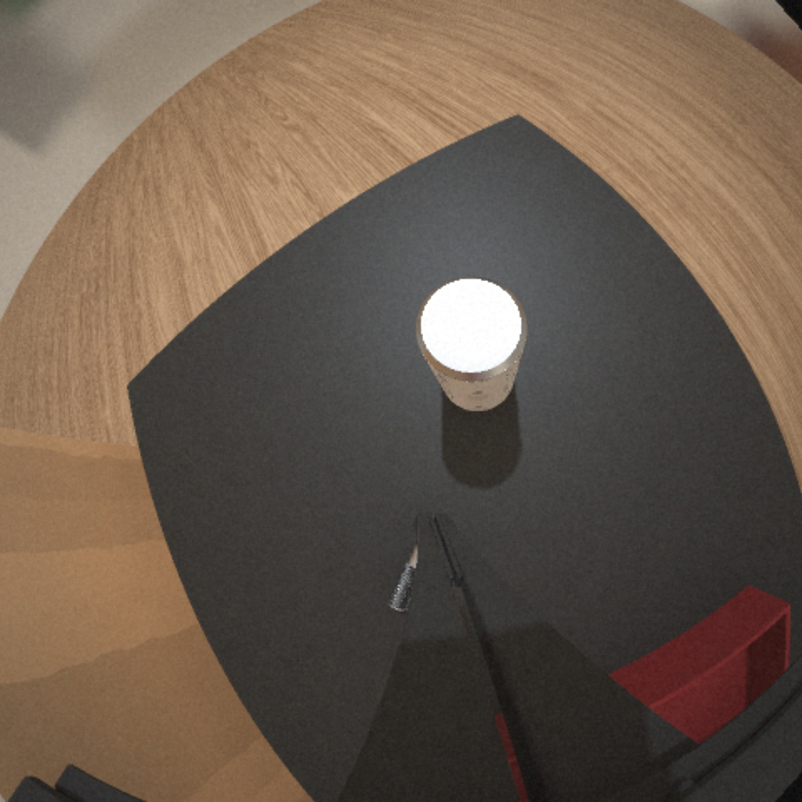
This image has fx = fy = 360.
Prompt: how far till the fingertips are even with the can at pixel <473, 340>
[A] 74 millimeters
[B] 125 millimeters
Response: [A] 74 millimeters

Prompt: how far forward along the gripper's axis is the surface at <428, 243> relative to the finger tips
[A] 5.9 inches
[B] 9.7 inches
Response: [B] 9.7 inches

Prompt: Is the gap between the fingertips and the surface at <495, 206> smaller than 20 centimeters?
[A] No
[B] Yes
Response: [A] No

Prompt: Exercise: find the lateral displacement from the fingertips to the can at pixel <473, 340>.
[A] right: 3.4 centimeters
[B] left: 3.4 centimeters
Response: [A] right: 3.4 centimeters

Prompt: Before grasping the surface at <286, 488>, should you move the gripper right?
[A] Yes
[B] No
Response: [B] No

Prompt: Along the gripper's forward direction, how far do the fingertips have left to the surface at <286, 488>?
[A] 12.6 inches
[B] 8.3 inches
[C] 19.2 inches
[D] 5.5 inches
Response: [B] 8.3 inches

